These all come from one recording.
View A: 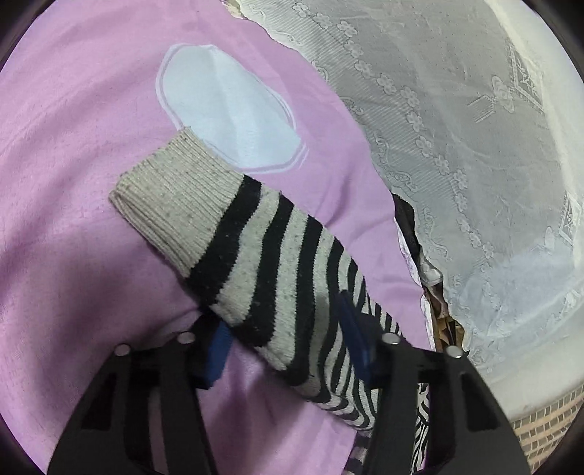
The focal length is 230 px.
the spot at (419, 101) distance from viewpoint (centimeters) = 37.9
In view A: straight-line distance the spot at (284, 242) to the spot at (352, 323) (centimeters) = 6.1
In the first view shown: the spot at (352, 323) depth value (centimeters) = 9.1
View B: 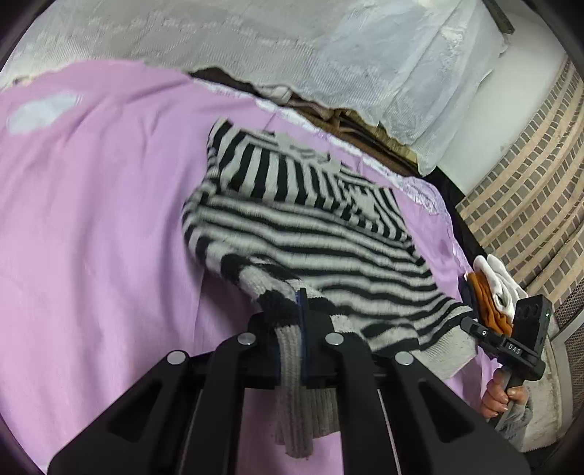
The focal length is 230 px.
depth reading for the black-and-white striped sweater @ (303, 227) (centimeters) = 26.9
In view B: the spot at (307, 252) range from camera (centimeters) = 24.2
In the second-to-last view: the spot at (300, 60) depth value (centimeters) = 35.1
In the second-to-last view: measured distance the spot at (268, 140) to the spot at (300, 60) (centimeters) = 33.3
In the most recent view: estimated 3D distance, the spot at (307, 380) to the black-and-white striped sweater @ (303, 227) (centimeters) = 21.2
